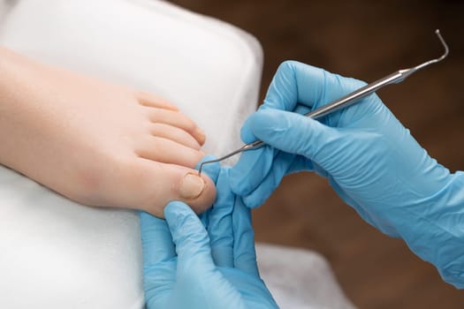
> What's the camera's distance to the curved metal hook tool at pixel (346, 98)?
about 452 mm
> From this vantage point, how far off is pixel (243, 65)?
about 546 mm
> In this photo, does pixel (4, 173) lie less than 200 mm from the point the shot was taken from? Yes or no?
no
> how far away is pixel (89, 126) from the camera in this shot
about 483 mm
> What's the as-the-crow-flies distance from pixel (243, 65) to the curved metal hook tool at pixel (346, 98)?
about 112 mm
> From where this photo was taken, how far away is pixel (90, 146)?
about 476 mm
